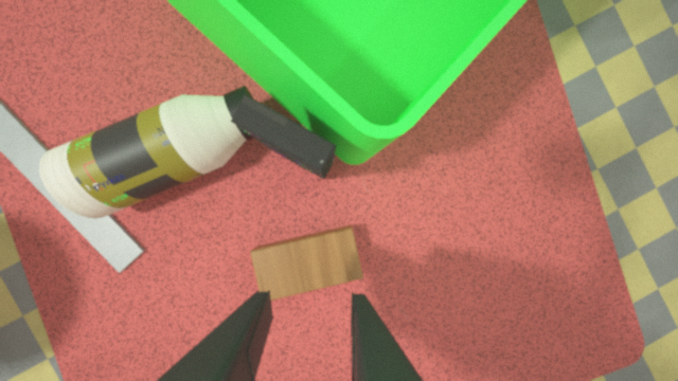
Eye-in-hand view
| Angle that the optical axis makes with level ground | 88° |
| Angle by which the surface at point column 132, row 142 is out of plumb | 87° |
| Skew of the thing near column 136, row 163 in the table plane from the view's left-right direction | 24° |
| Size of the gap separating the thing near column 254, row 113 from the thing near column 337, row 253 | 3.5 centimeters |
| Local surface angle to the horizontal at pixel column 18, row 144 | 0° |
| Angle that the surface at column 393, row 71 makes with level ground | 0° |
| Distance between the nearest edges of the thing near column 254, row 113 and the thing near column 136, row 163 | 0.5 centimeters |
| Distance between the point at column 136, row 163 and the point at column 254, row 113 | 8.7 centimeters |
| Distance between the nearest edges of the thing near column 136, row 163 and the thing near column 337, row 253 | 5.6 centimeters |
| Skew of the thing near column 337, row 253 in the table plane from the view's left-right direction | 13° |
